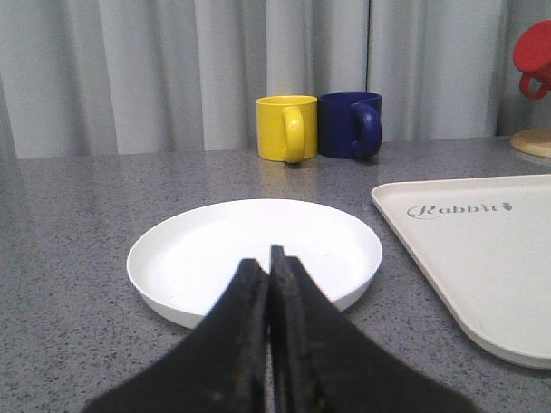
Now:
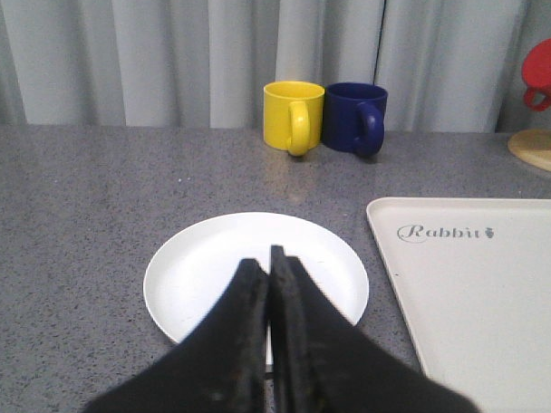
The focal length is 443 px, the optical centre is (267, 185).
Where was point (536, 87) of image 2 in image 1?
[531, 71]
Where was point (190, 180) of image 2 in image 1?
[183, 188]
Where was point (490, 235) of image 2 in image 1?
[508, 208]
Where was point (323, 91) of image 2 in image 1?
[316, 99]
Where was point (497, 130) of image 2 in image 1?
[497, 134]
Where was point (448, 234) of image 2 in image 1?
[462, 210]
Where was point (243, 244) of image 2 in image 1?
[242, 233]
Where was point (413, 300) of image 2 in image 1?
[434, 264]
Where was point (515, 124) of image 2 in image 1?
[515, 127]
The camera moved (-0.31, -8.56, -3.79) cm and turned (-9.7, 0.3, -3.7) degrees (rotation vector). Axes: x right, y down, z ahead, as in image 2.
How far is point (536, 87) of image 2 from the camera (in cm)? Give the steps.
Same point in image 1: (531, 71)
Lens distortion: small
Corrected for the turn = (531, 71) rotated by (9.7, -0.3, 3.7) degrees = (553, 6)
Disparity in y = 6 - 87 = -81 px
Pixels from centre = 6 - 185 = -179 px
Depth = (focal length * move down - pixels from centre * move ahead) / disparity = (443 * (-8.56) - (-179) * (-3.79)) / (-81) = (-3792.08 - 678.41) / (-81) = -4470.49 / (-81) = 55.2 cm
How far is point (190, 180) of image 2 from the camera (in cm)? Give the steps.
Same point in image 1: (183, 188)
Lens distortion: small
Corrected for the turn = (183, 188) rotated by (9.7, -0.3, 3.7) degrees = (182, 107)
Disparity in y = 107 - 180 = -73 px
Pixels from centre = 107 - 185 = -78 px
Depth = (focal length * move down - pixels from centre * move ahead) / disparity = (443 * (-8.56) - (-78) * (-3.79)) / (-73) = (-3792.08 - 295.62) / (-73) = -4087.7 / (-73) = 56.0 cm
